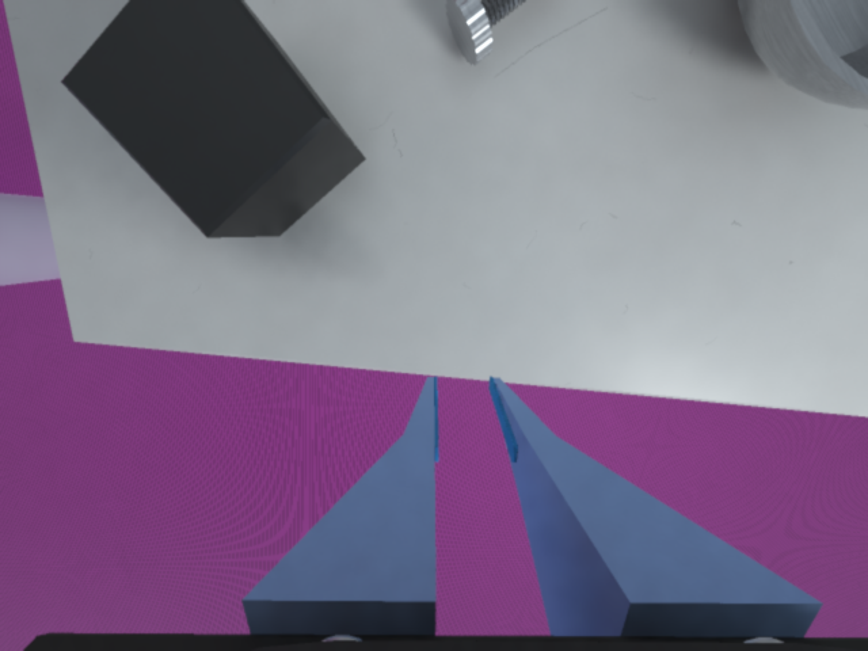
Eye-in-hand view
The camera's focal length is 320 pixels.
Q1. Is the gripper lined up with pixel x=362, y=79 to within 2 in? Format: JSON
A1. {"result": false}

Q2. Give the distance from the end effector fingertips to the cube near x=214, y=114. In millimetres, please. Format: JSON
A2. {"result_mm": 98}

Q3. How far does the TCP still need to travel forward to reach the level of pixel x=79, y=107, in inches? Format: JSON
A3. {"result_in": 1.8}

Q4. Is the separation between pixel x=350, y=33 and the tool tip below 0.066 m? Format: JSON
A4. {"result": false}

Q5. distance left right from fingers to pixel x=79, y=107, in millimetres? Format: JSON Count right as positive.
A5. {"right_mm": -141}

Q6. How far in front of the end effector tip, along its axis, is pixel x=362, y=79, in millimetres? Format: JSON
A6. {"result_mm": 48}

